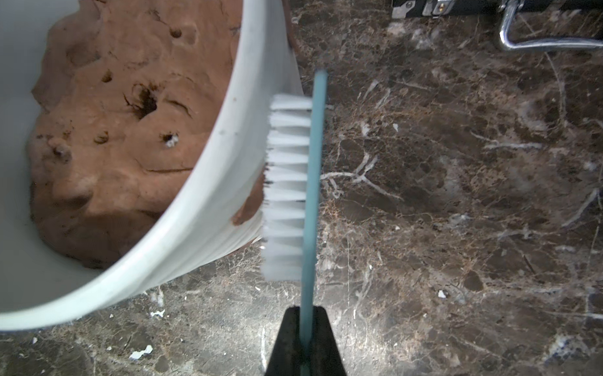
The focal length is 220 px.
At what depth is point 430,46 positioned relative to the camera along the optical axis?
0.232 meters

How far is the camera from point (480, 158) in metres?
0.213

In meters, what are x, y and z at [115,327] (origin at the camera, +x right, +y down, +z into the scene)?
(-0.216, 0.151, 0.253)

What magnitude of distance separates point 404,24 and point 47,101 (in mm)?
301

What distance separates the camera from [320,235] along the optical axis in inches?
9.01

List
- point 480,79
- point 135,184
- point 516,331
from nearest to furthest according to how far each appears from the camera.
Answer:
point 135,184 → point 516,331 → point 480,79

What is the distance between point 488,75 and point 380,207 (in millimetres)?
163

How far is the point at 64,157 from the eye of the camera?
111 millimetres

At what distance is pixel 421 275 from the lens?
0.210 metres

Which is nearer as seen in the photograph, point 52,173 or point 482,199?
point 52,173

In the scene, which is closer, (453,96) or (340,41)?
(453,96)

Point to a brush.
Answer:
(307, 179)

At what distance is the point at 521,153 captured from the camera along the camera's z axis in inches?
8.16

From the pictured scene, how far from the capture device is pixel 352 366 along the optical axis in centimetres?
21.0

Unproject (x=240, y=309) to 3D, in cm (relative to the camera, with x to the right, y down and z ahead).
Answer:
(-6.6, 12.1, 23.3)

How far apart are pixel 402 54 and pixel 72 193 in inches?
11.42

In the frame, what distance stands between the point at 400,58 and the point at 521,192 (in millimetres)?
169

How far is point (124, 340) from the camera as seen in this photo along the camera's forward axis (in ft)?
0.818
